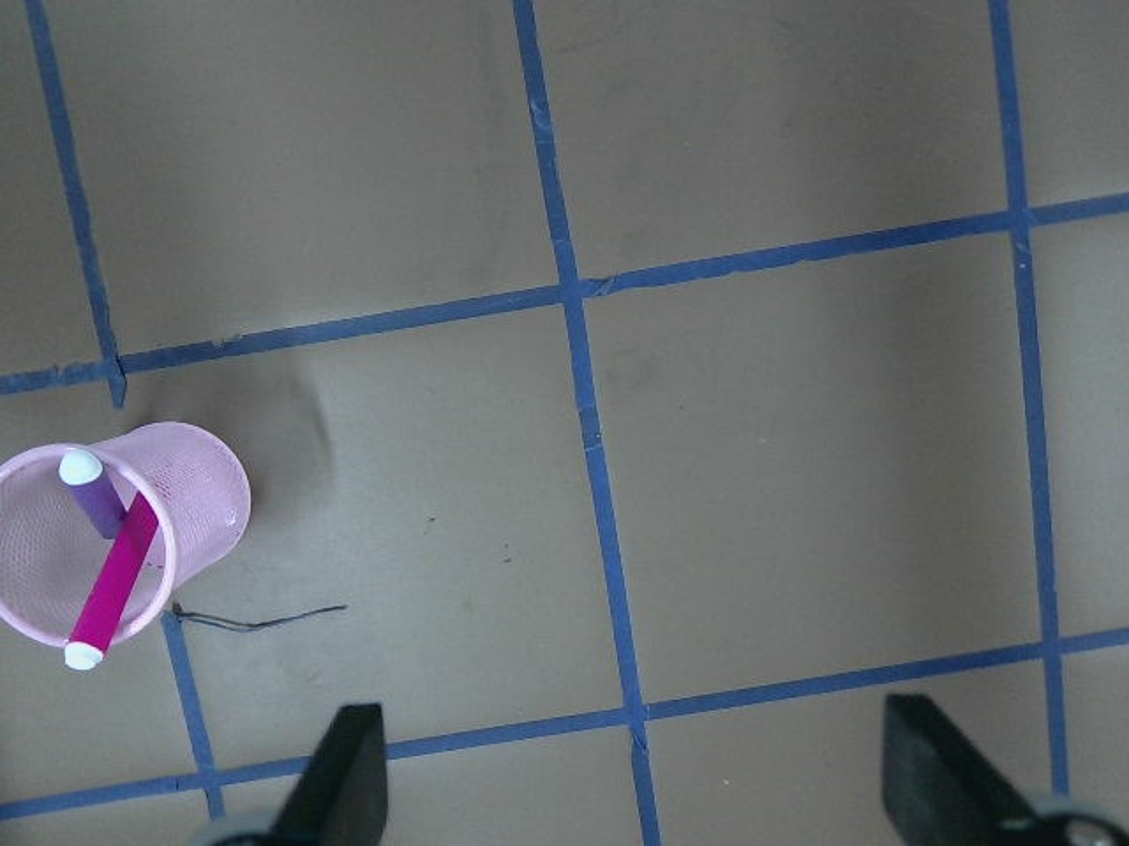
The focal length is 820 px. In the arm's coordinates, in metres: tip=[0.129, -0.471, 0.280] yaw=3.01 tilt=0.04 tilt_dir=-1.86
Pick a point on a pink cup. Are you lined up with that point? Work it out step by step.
Pink cup: at (182, 467)
Spot straight below the gripper: (588, 490)
Gap right in the picture ~ -0.194 m
Gap up in the picture ~ 0.025 m
Picture right, in the arm's axes = (cos(yaw), sin(yaw)) = (cos(3.01), sin(3.01)) = (-0.991, 0.131)
Picture up, in the arm's axes = (-sin(yaw), cos(yaw)) = (-0.131, -0.991)
Move = gap right * picture right + gap up * picture up = -0.194 * (-0.991, 0.131) + 0.025 * (-0.131, -0.991) = (0.189, -0.050) m
Target = tip + move = (0.129, -0.471) + (0.189, -0.050) = (0.318, -0.521) m
Distance to move = sqrt(0.189**2 + (-0.050)**2) = 0.196 m
Lined up (within 0.02 m)? 0.196 >= 0.02, so no
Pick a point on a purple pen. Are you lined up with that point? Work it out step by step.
Purple pen: at (83, 474)
Spot straight below the gripper: (588, 490)
Gap right in the picture ~ -0.212 m
Gap up in the picture ~ 0.028 m
Picture right, in the arm's axes = (cos(yaw), sin(yaw)) = (cos(3.01), sin(3.01)) = (-0.991, 0.131)
Picture up, in the arm's axes = (-sin(yaw), cos(yaw)) = (-0.131, -0.991)
Move = gap right * picture right + gap up * picture up = -0.212 * (-0.991, 0.131) + 0.028 * (-0.131, -0.991) = (0.206, -0.056) m
Target = tip + move = (0.129, -0.471) + (0.206, -0.056) = (0.335, -0.527) m
Distance to move = sqrt(0.206**2 + (-0.056)**2) = 0.213 m
Lined up (within 0.02 m)? 0.213 >= 0.02, so no
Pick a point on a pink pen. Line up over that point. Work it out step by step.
Pink pen: at (89, 644)
Spot straight below the gripper: (588, 490)
Gap right in the picture ~ -0.205 m
Gap up in the picture ~ -0.038 m
Picture right, in the arm's axes = (cos(yaw), sin(yaw)) = (cos(3.01), sin(3.01)) = (-0.991, 0.131)
Picture up, in the arm's axes = (-sin(yaw), cos(yaw)) = (-0.131, -0.991)
Move = gap right * picture right + gap up * picture up = -0.205 * (-0.991, 0.131) + (-0.038) * (-0.131, -0.991) = (0.208, 0.011) m
Target = tip + move = (0.129, -0.471) + (0.208, 0.011) = (0.337, -0.460) m
Distance to move = sqrt(0.208**2 + 0.011**2) = 0.208 m
Already lined up (within 0.02 m)? 0.208 >= 0.02, so no
